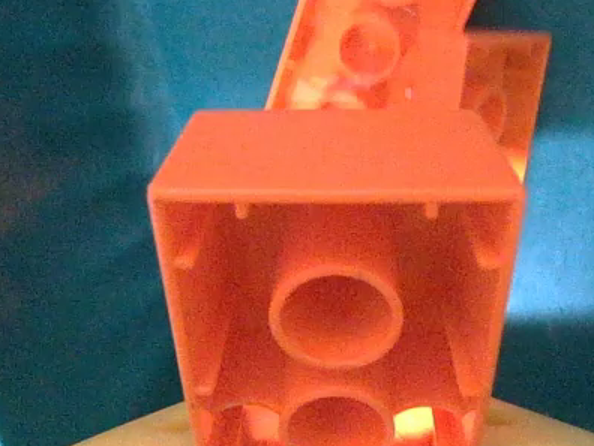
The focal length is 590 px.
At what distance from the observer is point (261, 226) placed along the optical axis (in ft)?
0.25

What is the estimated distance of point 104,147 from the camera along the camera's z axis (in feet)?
0.44

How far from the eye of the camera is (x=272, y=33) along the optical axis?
129mm

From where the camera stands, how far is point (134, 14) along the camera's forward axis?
0.14m

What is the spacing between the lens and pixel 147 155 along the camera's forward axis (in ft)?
0.47

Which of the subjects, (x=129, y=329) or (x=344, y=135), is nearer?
(x=344, y=135)

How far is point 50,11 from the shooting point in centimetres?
12.1

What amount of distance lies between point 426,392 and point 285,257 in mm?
25

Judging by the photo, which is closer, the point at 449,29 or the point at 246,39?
the point at 449,29

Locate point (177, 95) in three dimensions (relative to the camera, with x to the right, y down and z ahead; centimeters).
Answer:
(-2.8, -3.1, 14.0)

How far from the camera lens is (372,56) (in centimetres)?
11.3

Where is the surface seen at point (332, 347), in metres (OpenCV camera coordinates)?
(0.004, 0.014, 0.068)

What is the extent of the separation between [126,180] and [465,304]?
96mm

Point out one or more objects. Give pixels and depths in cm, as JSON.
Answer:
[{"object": "orange brick", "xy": [338, 335], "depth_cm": 6.9}]

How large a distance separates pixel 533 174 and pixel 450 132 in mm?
68

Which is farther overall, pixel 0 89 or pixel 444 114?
pixel 0 89

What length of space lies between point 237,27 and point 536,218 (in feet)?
0.26

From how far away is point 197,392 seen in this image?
0.217 feet
